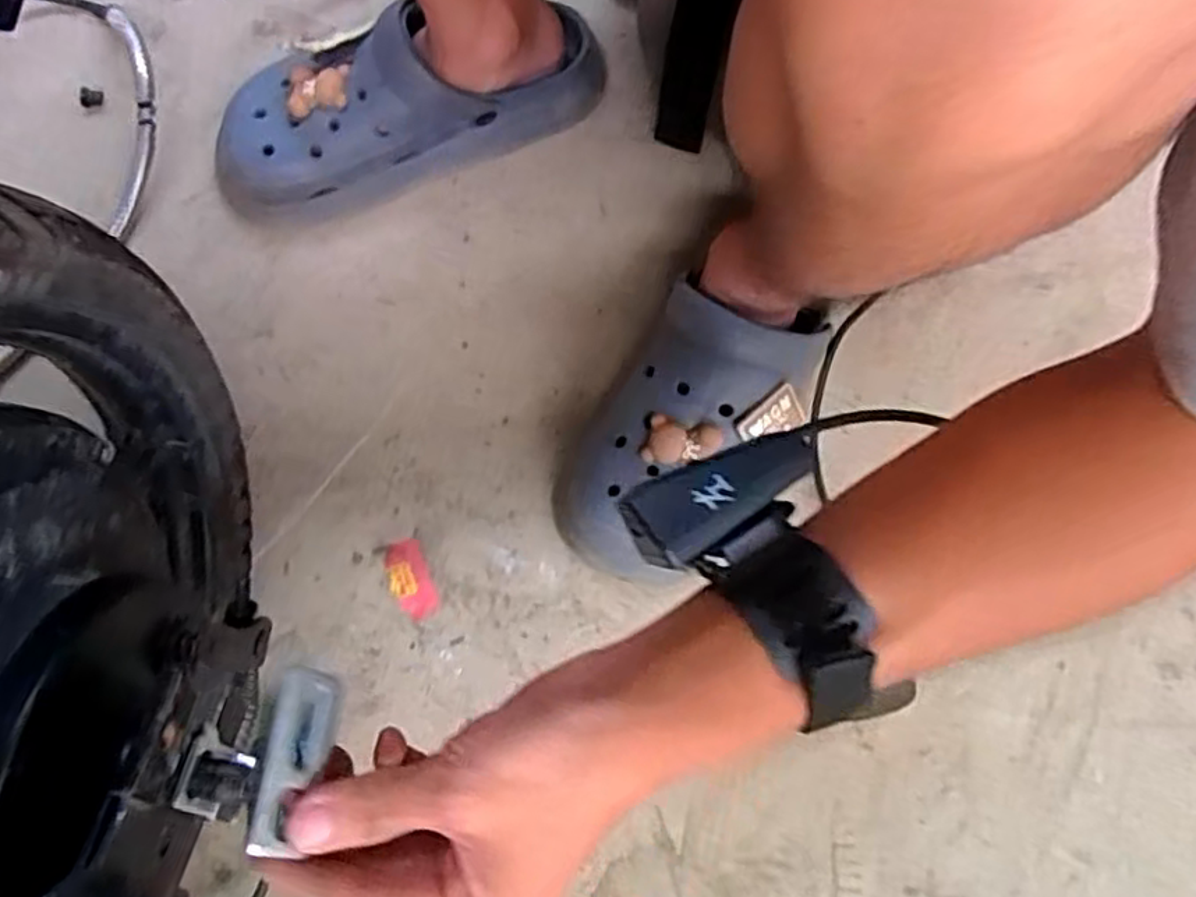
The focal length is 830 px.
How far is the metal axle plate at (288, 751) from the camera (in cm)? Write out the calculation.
Edge pixels: (313, 669), (273, 859)
Physical span ~ 6.7 cm
Span in pixels = sqrt((313 - 273)**2 + (859 - 669)**2) = 194 px
Distance from the camera = focal length * physical span / span in pixels = 830 * 6.7 / 194 = 28.7 cm
